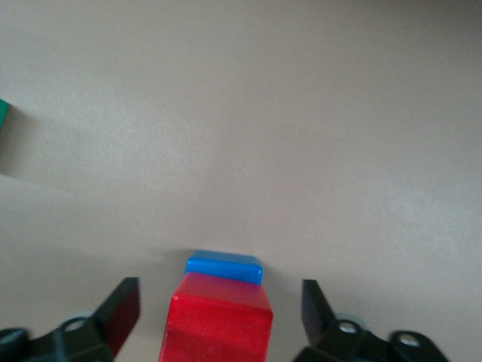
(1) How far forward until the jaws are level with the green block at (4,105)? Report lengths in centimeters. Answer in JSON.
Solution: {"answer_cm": 8.3}
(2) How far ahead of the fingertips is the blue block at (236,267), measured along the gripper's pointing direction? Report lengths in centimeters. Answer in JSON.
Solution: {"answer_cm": 2.6}
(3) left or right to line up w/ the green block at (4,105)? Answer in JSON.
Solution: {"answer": "left"}
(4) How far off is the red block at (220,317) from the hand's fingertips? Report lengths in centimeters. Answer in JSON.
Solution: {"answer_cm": 2.8}
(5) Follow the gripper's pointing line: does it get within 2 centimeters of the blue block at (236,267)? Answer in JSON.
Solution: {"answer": true}
